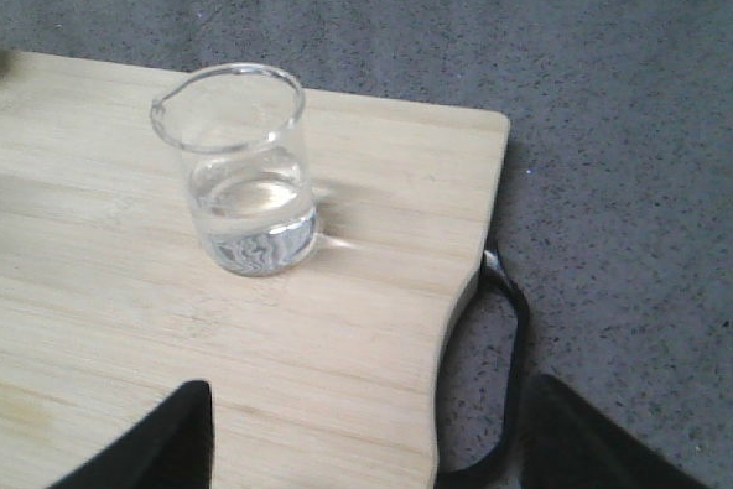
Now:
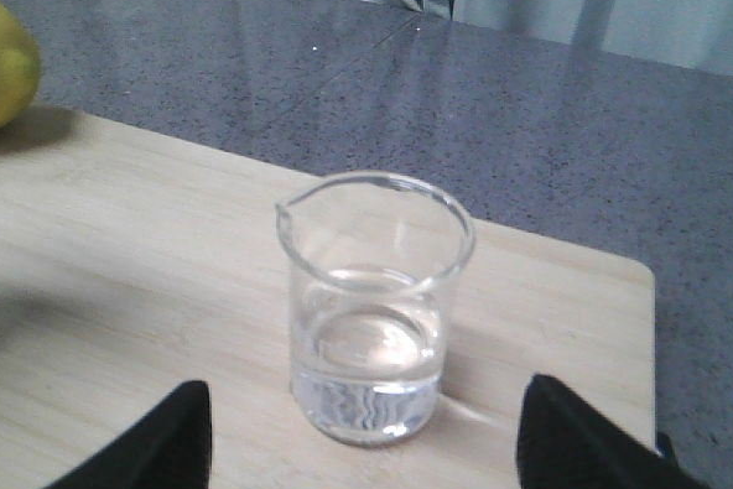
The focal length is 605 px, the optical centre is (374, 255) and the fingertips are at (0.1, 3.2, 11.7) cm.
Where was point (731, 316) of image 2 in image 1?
[583, 147]
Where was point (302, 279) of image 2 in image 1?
[188, 160]
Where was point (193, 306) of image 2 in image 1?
[124, 197]
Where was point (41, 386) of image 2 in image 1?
[10, 267]
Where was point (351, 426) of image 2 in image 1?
[248, 263]
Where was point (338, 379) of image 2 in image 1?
[232, 230]
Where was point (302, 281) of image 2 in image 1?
[189, 162]
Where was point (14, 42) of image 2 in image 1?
out of view
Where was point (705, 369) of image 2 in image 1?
[551, 192]
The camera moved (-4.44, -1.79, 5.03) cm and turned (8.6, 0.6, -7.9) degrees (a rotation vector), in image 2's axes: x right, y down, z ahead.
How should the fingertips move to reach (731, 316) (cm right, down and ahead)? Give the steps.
In image 1: (583, 147)
Lens distortion: small
Without the rotation = (583, 147) rotated by (-8.6, -0.6, 7.9) degrees = (580, 268)
Parallax in x = 580 - 731 = -151 px
Pixels from centre = 580 - 374 = 206 px
Depth = (focal length · move right - pixels from centre · move ahead) / parallax = (605 · (-4.44) - 206 · 5.03) / (-151) = (-2686.2 - 1036.18) / (-151) = -3722.38 / (-151) = 24.7 cm
Right of the camera ≈ 14.4 cm
Down from the camera ≈ 2.4 cm
From the fingertips = (right, down, depth) - fingertips = (14.4, 2.4, 24.7) - (0.1, 3.2, 11.7) = (14.3, -0.8, 13.0) cm
Would the fingertips close on that exact spot? no
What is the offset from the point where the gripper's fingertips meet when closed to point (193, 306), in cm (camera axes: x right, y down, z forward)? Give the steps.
In image 1: (124, 197)
Lens distortion: small
Without the rotation = (124, 197) rotated by (-8.6, -0.6, 7.9) degrees = (123, 254)
Parallax in x = 123 - 193 = -70 px
Pixels from centre = 123 - 374 = -251 px
Depth = (focal length · move right - pixels from centre · move ahead) / parallax = (605 · (-4.44) - (-251) · 5.03) / (-70) = (-2686.2 - (-1262.53)) / (-70) = -1423.67 / (-70) = 20.3 cm
Right of the camera = (x - centre x) · depth / focal length = (193 - 374) · 20.3 / 605 = -6.1 cm
Down from the camera = (y - centre y) · depth / focal length = (306 - 255) · 20.3 / 605 = 1.7 cm
From the fingertips = (right, down, depth) - fingertips = (-6.1, 1.7, 20.3) - (0.1, 3.2, 11.7) = (-6.2, -1.5, 8.6) cm
Would the fingertips close on that exact spot? no
